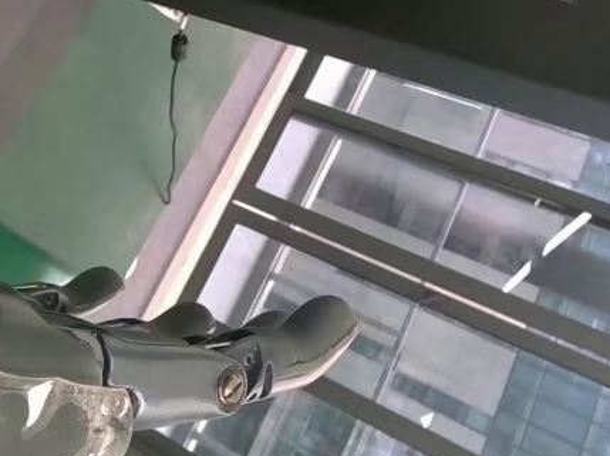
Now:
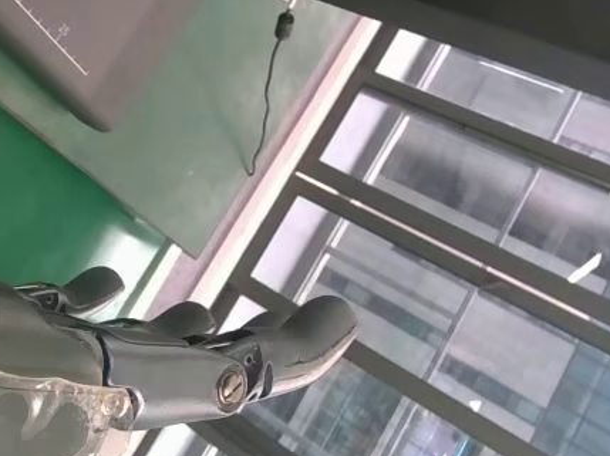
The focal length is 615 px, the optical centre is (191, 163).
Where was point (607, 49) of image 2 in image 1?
[474, 50]
